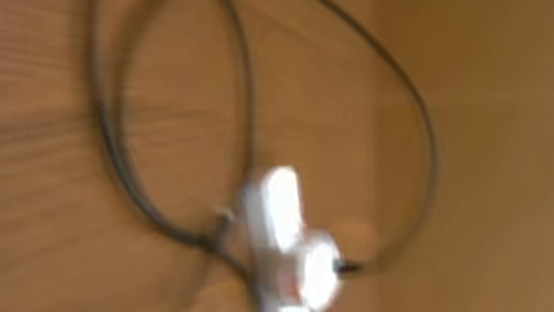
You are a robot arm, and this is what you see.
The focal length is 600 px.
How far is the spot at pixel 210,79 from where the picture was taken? 42.4 centimetres
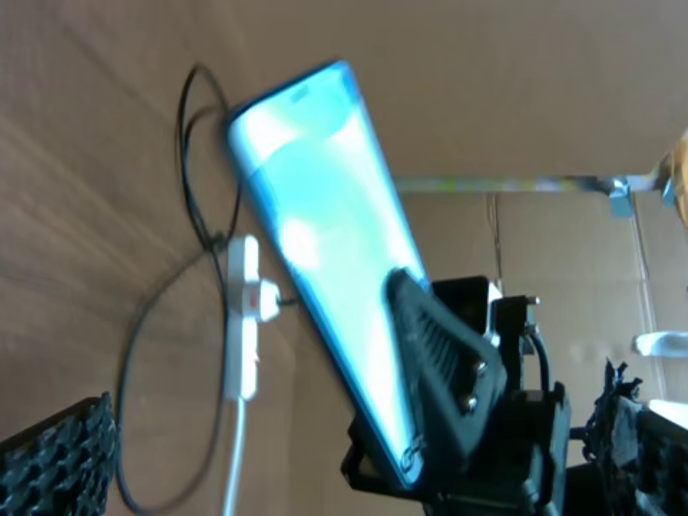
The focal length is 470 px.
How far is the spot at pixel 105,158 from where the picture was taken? 34.2 centimetres
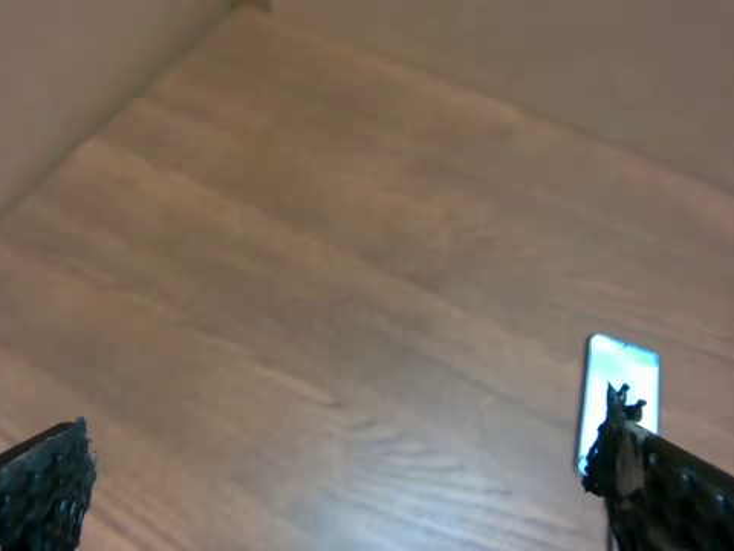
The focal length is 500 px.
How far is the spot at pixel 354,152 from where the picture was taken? 68.3 centimetres
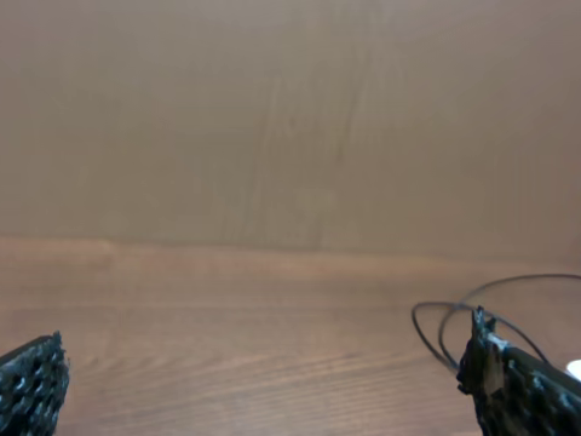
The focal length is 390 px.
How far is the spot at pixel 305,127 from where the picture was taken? 64.7 centimetres
